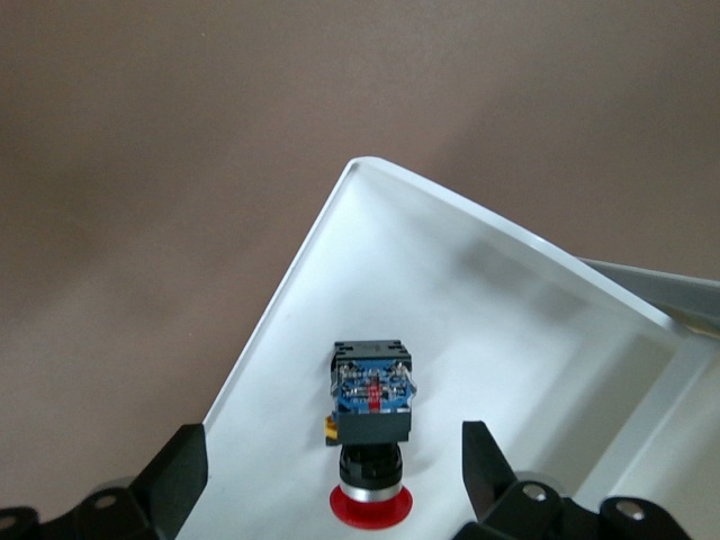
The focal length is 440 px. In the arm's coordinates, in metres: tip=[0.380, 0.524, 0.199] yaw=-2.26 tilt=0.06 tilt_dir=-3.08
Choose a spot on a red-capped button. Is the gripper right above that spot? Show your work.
Red-capped button: at (372, 422)
Where the gripper would land: (334, 407)
Gap right in the picture ≈ 0.016 m
Gap up in the picture ≈ -0.007 m
Picture right, in the arm's axes = (cos(yaw), sin(yaw)) = (cos(-2.26), sin(-2.26)) = (-0.636, -0.772)
Picture up, in the arm's axes = (-sin(yaw), cos(yaw)) = (0.772, -0.636)
Move = gap right · picture right + gap up · picture up = 0.016 · (-0.636, -0.772) + (-0.007) · (0.772, -0.636) = (-0.016, -0.008) m
Target = tip + move = (0.380, 0.524) + (-0.016, -0.008) = (0.364, 0.516) m
Length of the move = √((-0.016)² + (-0.008)²) = 0.018 m
Lined up (within 0.02 m)? 0.018 < 0.02, so yes
